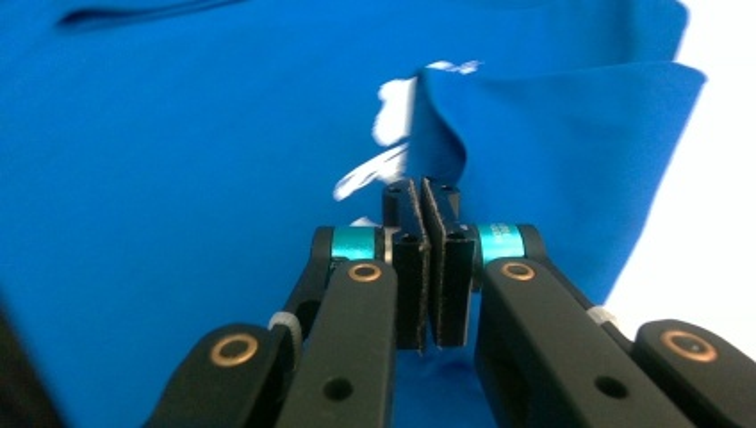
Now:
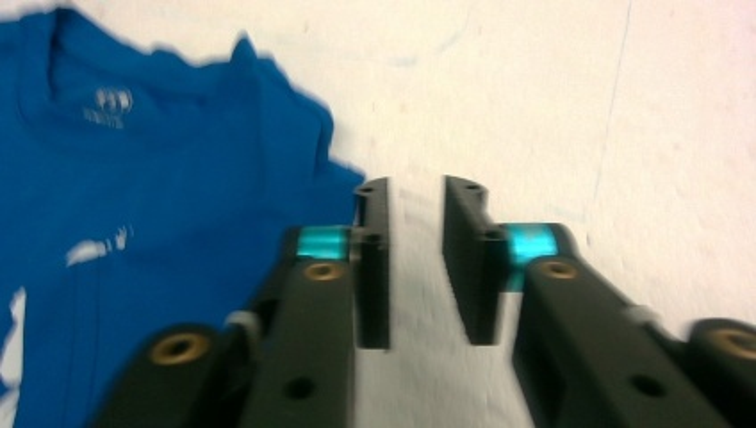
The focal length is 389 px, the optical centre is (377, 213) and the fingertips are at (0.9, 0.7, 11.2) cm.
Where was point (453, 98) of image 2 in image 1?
out of view
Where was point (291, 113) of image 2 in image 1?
[661, 1]
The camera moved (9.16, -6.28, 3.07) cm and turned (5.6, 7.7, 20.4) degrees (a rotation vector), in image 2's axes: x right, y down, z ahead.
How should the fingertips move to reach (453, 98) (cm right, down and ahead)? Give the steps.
Match in image 1: out of view, so can't triangulate
Estimated depth: about 16.4 cm
Right of the camera = (x - centre x) * depth / focal length = (453 - 377) * 16.4 / 389 = 3.2 cm
Down from the camera = (y - centre y) * depth / focal length = (98 - 213) * 16.4 / 389 = -4.8 cm
Offset = (right, down, depth) - fingertips = (3.2, -4.8, 16.4) - (0.9, 0.7, 11.2) = (2.3, -5.5, 5.2) cm
If I closed now, would that point be between the fingertips? no
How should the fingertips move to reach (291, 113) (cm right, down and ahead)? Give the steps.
Match in image 1: (661, 1)
Lens distortion: small
Without the rotation = (661, 1) rotated by (-5.6, -7.7, -20.4) degrees = (504, -6)
Parallax in x = 504 - 291 = 213 px
Pixels from centre = 504 - 377 = 127 px
Depth = (focal length * move right - pixels from centre * move ahead) / parallax = (389 * 9.16 - 127 * 3.07) / 213 = (3563.24 - 389.89) / 213 = 3173.35 / 213 = 14.9 cm
Right of the camera = (x - centre x) * depth / focal length = (291 - 377) * 14.9 / 389 = -3.3 cm
Down from the camera = (y - centre y) * depth / focal length = (113 - 213) * 14.9 / 389 = -3.8 cm
Offset = (right, down, depth) - fingertips = (-3.3, -3.8, 14.9) - (0.9, 0.7, 11.2) = (-4.2, -4.5, 3.7) cm
If I closed now, would that point be between the fingertips? no
